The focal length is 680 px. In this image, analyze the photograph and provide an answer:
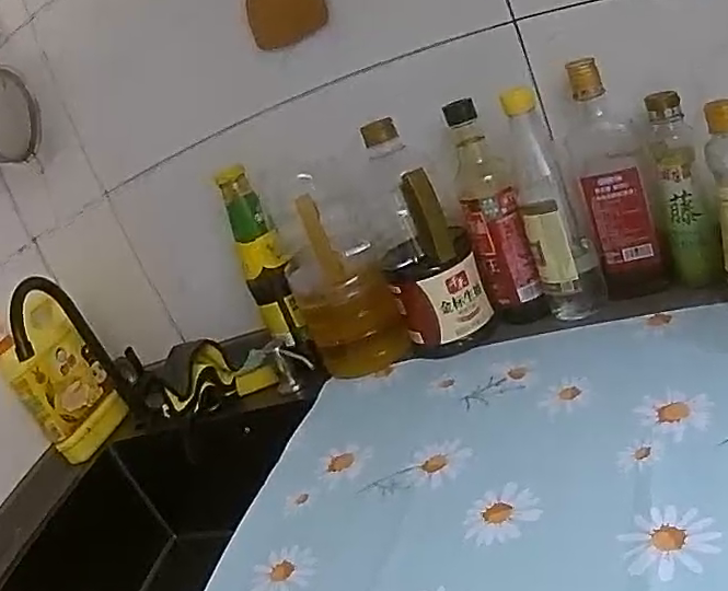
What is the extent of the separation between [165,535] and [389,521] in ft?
2.005

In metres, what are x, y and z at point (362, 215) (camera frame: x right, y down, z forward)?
(-0.003, -0.087, 0.731)

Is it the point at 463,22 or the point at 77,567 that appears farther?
the point at 77,567

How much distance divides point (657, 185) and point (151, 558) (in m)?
0.865

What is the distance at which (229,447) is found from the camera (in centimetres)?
86.0

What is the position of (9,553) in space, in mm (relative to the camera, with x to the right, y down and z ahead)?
(-506, 311, 785)

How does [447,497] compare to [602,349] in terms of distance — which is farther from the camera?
[602,349]

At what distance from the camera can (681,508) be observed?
390 mm

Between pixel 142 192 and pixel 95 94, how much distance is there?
6.28 inches

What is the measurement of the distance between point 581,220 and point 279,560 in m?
0.438

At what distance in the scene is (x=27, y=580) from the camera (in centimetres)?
76.4

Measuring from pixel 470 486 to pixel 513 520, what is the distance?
0.204 feet

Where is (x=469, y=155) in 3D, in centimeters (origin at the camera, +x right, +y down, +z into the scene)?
(10.2, -14.5, 67.8)

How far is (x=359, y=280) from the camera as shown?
0.744 metres

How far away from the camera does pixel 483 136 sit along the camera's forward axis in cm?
67.7

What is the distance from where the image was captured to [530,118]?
0.624 m

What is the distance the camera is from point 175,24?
775mm

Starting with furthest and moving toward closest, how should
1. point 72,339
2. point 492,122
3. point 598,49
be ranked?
point 72,339 → point 492,122 → point 598,49

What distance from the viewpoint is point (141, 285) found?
3.228ft

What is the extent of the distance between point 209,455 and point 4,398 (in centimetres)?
34.7

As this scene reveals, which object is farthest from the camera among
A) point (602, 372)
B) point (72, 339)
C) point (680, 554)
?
point (72, 339)

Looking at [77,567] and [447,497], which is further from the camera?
[77,567]

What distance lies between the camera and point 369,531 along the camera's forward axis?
0.515 m
